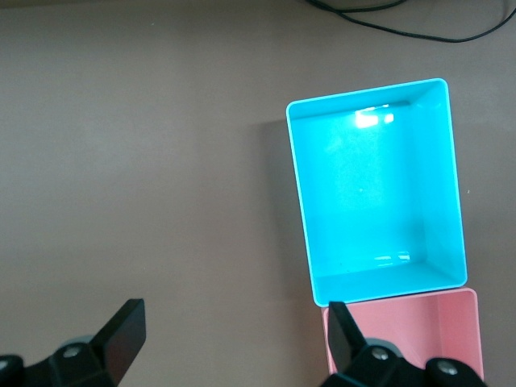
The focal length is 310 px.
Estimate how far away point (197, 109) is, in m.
0.564
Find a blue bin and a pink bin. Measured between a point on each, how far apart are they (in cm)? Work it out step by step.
Blue bin: pixel (373, 152), depth ≈ 56.2 cm
Pink bin: pixel (429, 326), depth ≈ 57.8 cm
Offset in the image plane ≈ 34.0 cm
Depth offset = 57.8 − 56.2 = 1.6 cm
Straight-line distance = √(offset in the image plane² + depth offset²) = √(34.0² + 1.6²) = 34.0 cm
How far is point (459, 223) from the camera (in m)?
0.466
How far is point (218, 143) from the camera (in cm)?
56.8
